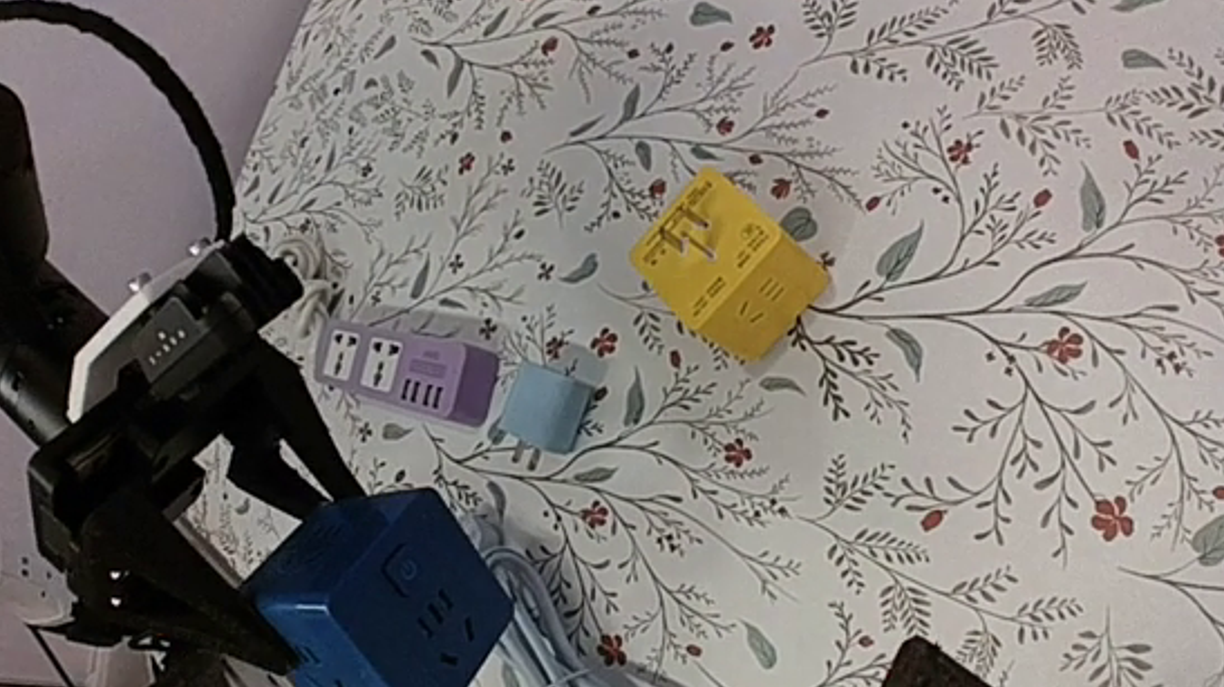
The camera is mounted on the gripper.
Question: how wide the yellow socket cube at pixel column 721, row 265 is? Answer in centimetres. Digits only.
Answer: 8

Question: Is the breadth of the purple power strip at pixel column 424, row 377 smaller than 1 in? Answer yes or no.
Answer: no

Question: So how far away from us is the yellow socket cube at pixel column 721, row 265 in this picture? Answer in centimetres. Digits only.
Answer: 32

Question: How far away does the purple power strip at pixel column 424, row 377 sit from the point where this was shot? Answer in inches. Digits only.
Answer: 19

